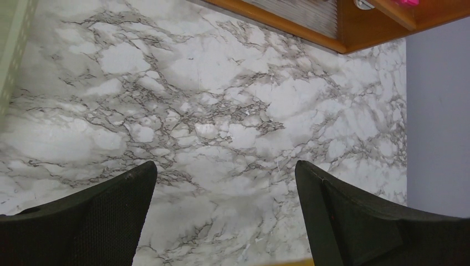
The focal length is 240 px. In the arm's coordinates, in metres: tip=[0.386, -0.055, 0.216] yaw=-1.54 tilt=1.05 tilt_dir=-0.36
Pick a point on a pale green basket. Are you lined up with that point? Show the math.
Pale green basket: at (12, 47)
Going straight down, the gripper lands at: (143, 157)
Gap right in the picture ≈ -0.118 m
Gap up in the picture ≈ 0.089 m
Picture right, in the arm's axes = (cos(yaw), sin(yaw)) = (cos(-1.54), sin(-1.54)) = (0.031, -1.000)
Picture up, in the arm's axes = (-sin(yaw), cos(yaw)) = (1.000, 0.031)
Move = gap right × picture right + gap up × picture up = -0.118 × (0.031, -1.000) + 0.089 × (1.000, 0.031) = (0.085, 0.121) m
New position = tip + move = (0.386, -0.055) + (0.085, 0.121) = (0.471, 0.066) m
Length of the move = √(0.085² + 0.121²) = 0.148 m
Lined up (within 0.02 m)? 0.148 ≥ 0.02, so no
